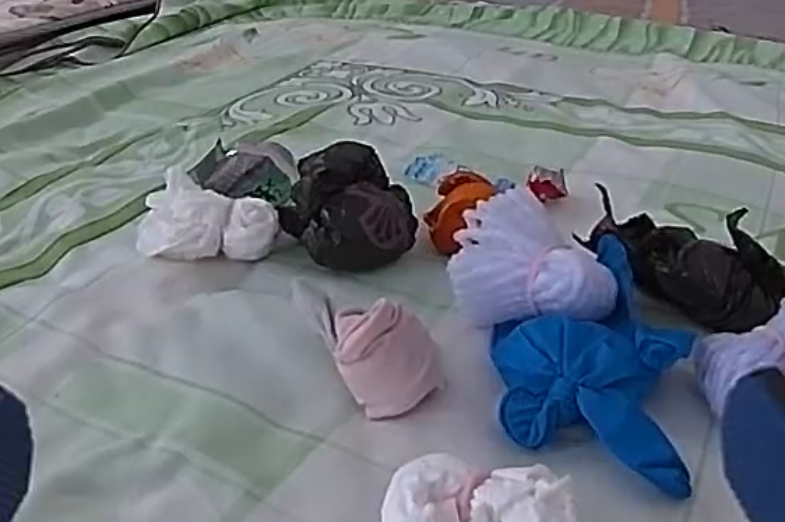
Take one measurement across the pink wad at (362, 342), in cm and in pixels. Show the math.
Actual size ~ 3.9 cm
Edge pixels: (332, 360), (413, 313)
Apparent size = sqrt((413 - 332)**2 + (360 - 313)**2) = 94 px
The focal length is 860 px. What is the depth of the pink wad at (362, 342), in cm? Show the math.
Distance = focal length * actual size / apparent size = 860 * 3.9 / 94 = 35.7 cm
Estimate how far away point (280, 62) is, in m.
0.900
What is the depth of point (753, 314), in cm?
38.3
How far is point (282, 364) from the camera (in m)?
0.389
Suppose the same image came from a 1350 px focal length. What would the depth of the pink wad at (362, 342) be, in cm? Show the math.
Distance = focal length * actual size / apparent size = 1350 * 3.9 / 94 = 56.0 cm
